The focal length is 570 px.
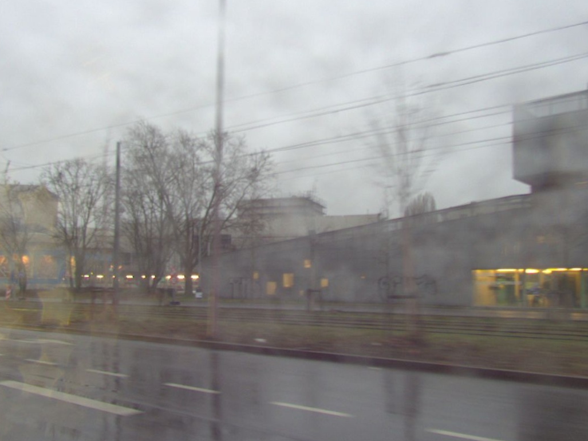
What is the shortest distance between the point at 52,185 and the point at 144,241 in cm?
1810

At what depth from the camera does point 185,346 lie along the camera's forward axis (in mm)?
12153

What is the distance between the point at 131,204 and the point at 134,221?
6.14ft

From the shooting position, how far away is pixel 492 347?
11.2 metres

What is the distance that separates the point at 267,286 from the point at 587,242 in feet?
89.5

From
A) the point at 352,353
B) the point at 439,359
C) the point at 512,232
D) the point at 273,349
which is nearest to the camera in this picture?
the point at 439,359

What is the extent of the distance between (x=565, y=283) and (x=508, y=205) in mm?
8530

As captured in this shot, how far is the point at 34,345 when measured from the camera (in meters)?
12.7

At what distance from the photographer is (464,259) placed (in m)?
41.6

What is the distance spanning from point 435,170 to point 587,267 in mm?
29937

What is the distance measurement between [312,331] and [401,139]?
234 inches

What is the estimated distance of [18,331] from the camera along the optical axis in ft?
53.4

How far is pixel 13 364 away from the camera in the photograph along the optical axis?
3720 cm

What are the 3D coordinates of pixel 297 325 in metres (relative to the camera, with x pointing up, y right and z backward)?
(-3.20, 0.11, -17.72)

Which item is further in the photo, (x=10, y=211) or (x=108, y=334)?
(x=10, y=211)

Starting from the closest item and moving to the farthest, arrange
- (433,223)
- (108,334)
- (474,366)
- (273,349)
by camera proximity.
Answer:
1. (474,366)
2. (273,349)
3. (108,334)
4. (433,223)

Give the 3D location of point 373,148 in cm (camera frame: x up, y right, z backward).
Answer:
(143, 163, -1205)

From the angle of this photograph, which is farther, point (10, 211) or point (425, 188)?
point (10, 211)

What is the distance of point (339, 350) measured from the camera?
34.6 feet

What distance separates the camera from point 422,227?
144 ft

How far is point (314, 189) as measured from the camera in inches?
1037

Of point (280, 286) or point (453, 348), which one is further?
point (280, 286)

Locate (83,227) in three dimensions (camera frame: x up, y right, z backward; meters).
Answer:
(-0.77, -24.80, -65.99)
